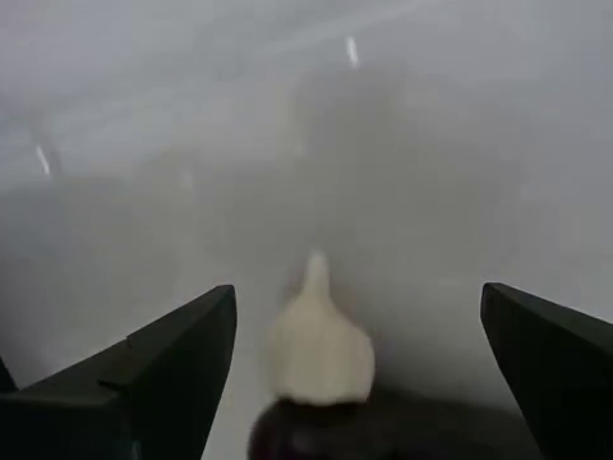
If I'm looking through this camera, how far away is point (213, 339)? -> 8.9 centimeters
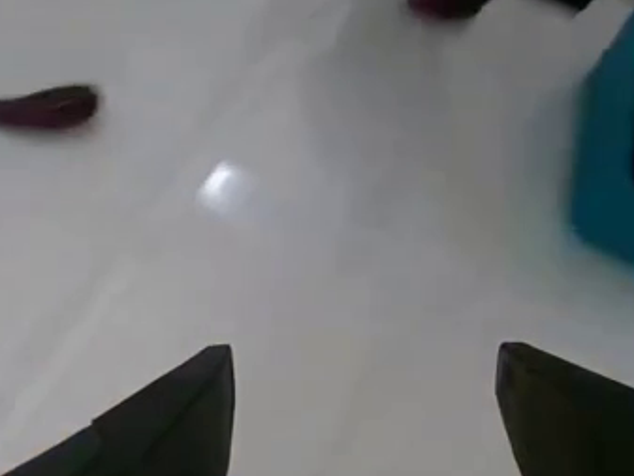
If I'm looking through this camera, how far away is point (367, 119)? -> 40.1 centimeters
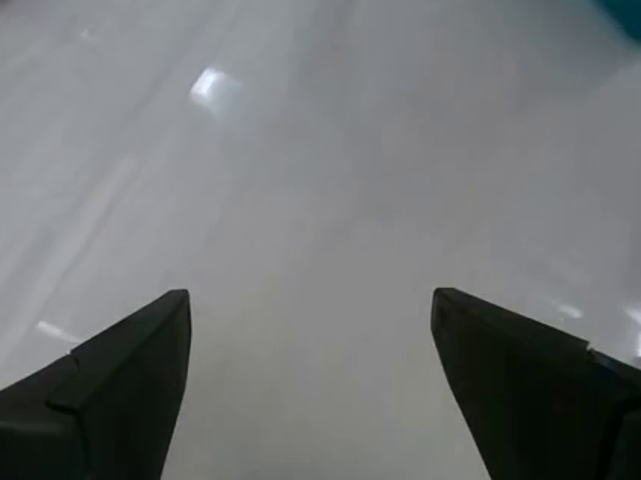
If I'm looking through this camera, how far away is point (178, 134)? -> 24.8 centimeters
